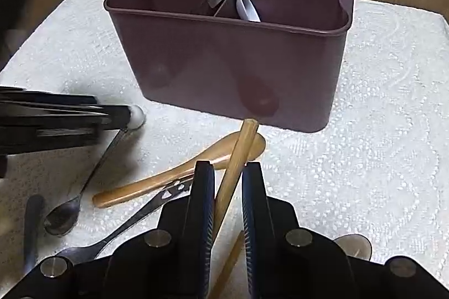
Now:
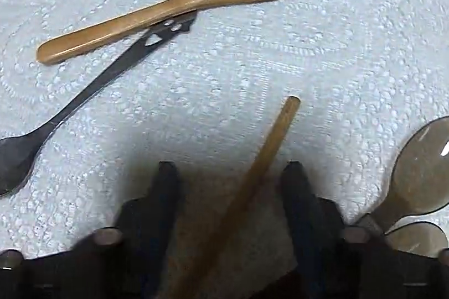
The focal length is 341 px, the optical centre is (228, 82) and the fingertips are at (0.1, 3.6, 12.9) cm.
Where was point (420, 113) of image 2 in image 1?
[336, 234]
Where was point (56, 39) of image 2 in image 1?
[104, 192]
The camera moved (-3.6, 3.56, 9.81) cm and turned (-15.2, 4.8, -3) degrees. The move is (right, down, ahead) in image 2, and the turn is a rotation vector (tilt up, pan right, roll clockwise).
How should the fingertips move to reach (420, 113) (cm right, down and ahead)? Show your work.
In image 1: (336, 234)
Lens distortion: significant, but it mostly cancels in the depth
Without the rotation = (336, 234) rotated by (15.2, -4.8, 3) degrees = (293, 137)
Parallax in x = 293 - 420 = -127 px
Pixels from centre = 293 - 228 = 65 px
Depth = (focal length × move right - pixels from centre × move ahead) / parallax = (341 × (-3.6) - 65 × 9.81) / (-127) = (-1227.6 - 637.65) / (-127) = -1865.25 / (-127) = 14.7 cm
Right of the camera ≈ 9.4 cm
Down from the camera ≈ 1.5 cm
From the fingertips = (right, down, depth) - fingertips = (9.4, 1.5, 14.7) - (0.1, 3.6, 12.9) = (9.3, -2.1, 1.8) cm
If I closed now, would that point be between the fingertips? no
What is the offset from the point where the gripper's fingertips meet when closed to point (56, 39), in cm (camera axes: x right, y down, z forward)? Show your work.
In image 1: (104, 192)
Lens distortion: too large to triangulate
Depth ≈ 15.0 cm
Right of the camera ≈ -8.4 cm
Down from the camera ≈ -2.1 cm
From the fingertips = (right, down, depth) - fingertips = (-8.4, -2.1, 15.0) - (0.1, 3.6, 12.9) = (-8.5, -5.7, 2.1) cm
If I closed now, would that point be between the fingertips? no
